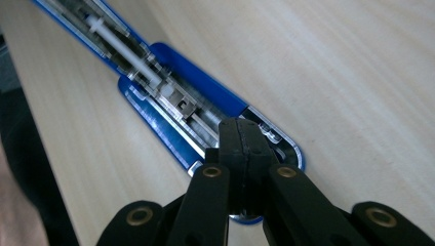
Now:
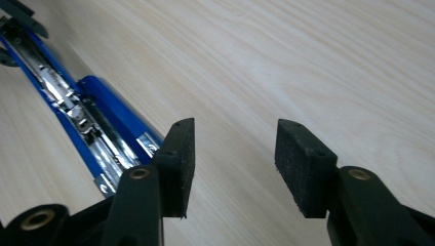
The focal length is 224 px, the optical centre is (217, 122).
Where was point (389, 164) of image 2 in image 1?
out of view
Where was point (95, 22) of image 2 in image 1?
out of view
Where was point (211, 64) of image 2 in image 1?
[365, 65]
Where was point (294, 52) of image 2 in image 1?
out of view
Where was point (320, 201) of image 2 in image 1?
on the gripper
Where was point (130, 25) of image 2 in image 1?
out of view
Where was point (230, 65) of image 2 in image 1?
[393, 72]
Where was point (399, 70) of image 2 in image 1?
out of view
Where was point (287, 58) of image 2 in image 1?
out of view
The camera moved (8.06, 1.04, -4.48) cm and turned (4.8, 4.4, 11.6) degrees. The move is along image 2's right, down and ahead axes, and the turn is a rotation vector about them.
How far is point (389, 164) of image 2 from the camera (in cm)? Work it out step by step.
Match in image 1: out of view, so can't triangulate
Depth ≈ 15.3 cm
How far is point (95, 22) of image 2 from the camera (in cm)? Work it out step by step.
Match in image 1: out of view, so can't triangulate
Depth ≈ 23.4 cm
